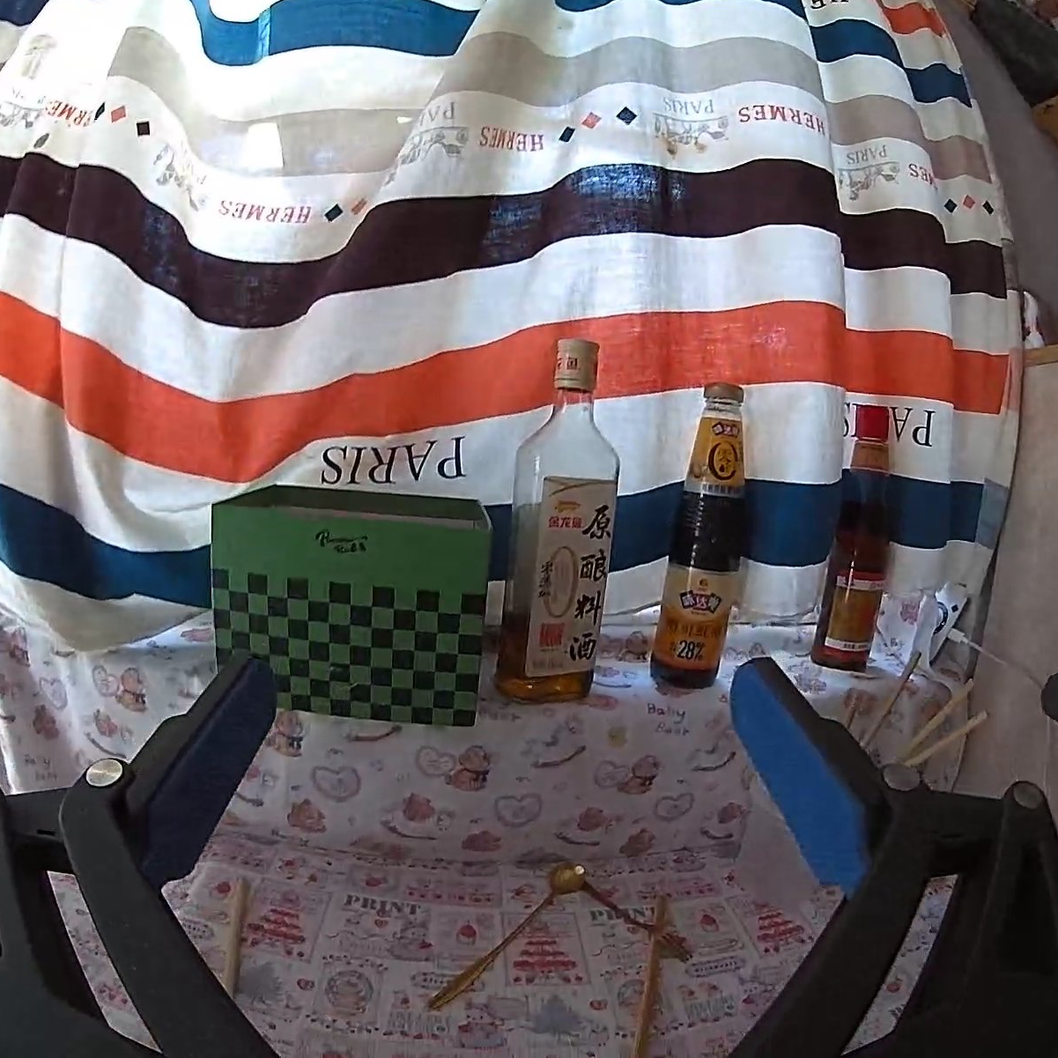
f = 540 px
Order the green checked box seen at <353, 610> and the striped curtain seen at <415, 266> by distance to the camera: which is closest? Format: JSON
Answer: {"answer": "green checked box"}
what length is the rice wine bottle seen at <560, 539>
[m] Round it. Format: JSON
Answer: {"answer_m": 0.26}
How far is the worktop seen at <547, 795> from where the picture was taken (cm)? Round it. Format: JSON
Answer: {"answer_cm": 36}
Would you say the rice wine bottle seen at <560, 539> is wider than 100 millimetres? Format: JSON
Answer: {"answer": false}
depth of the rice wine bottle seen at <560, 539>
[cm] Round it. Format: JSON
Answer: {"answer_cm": 36}
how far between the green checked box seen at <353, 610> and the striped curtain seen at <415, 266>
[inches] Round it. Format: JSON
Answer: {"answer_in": 9}
